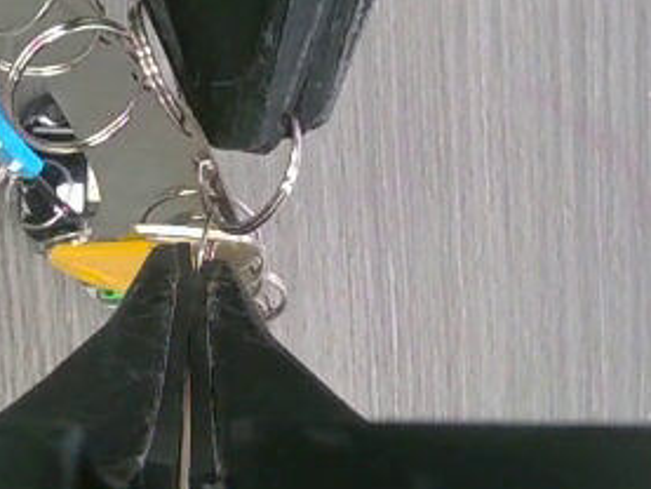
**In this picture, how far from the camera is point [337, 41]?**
0.133 m.

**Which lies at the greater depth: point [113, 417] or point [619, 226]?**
Point [619, 226].

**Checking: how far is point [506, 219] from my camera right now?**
0.401 m.

